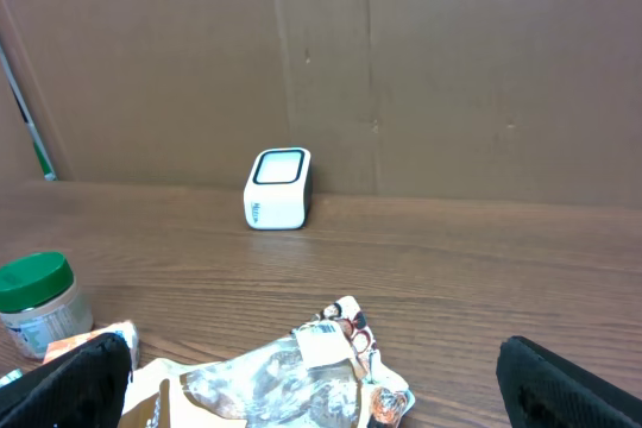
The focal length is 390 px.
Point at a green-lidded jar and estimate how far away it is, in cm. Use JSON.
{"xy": [38, 301], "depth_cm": 34.4}
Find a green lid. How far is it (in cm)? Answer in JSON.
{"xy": [36, 277], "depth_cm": 34.8}
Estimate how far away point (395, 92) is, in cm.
56.7
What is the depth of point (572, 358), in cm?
30.8
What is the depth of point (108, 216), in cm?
68.7
